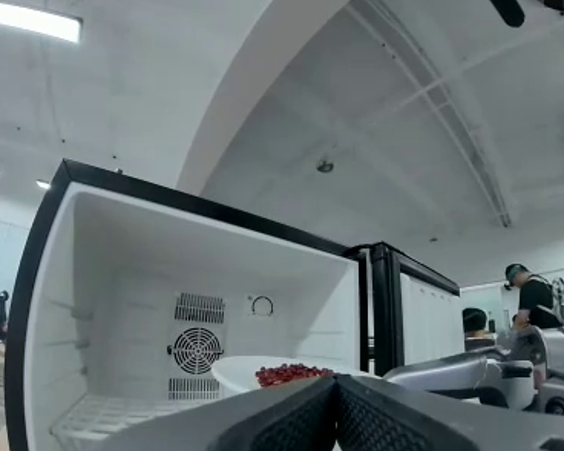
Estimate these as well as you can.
Quick one: the spot at pixel (521,178) nearer the lens than the spot at pixel (201,203)? Answer: No
is the spot at pixel (429,137) closer than 1.1 m to the camera Answer: No
Along the camera's optical axis, how much farther is the spot at pixel (150,102) than the spot at pixel (218,218)? Roughly is fine. Answer: ~2.4 m
Tell me how far into the scene the spot at pixel (327,167) sits, measured from the camera. Roughly is fine. Answer: ~2.6 m
How far away does the spot at pixel (288,171) sit from the point where this was shot? Roughly is fine. Answer: ~3.5 m
Measure how far the spot at pixel (429,137) and the spot at pixel (201,203) are from each other. Roughly is fine. Answer: ~3.2 m
